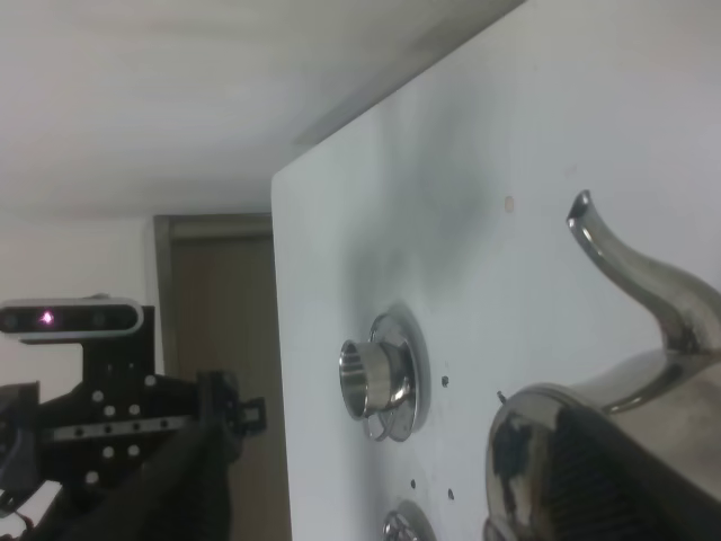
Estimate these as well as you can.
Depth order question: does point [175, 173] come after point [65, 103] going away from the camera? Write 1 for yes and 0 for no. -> 1
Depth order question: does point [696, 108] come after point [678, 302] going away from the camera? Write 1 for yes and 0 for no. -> 1
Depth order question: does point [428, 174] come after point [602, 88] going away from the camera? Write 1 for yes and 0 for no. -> 1
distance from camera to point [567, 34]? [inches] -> 12.5 inches
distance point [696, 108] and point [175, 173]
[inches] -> 27.1 inches
